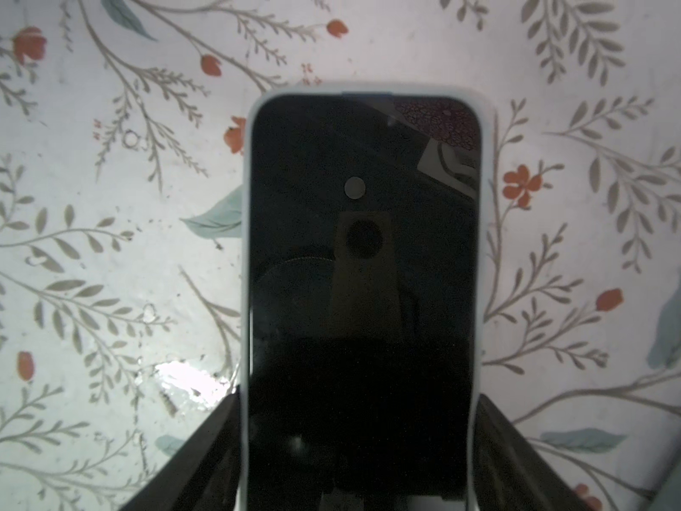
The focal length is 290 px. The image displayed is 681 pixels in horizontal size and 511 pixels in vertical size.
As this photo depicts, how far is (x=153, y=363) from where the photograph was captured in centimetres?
10.4

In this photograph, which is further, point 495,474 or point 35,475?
point 35,475

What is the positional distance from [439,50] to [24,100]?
14.3cm

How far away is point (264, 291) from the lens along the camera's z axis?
0.094 metres

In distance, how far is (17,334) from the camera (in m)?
0.106

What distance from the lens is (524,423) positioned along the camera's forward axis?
0.097 meters

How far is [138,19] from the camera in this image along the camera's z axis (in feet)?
0.330

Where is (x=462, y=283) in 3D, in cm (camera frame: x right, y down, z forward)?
(4.0, 0.8, 9.0)

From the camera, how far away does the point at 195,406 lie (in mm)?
104

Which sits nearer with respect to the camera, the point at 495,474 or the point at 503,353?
the point at 495,474

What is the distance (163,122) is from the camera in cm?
10.1

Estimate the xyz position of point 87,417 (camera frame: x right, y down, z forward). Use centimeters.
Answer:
(-8.8, 5.3, 10.6)

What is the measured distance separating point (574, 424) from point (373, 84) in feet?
0.428

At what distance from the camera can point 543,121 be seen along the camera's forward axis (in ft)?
0.307

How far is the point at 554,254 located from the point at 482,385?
0.049 m

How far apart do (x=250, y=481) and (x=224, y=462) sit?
1.9 centimetres

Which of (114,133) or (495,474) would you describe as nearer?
(495,474)

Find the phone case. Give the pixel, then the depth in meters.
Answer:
(245, 248), 0.096 meters
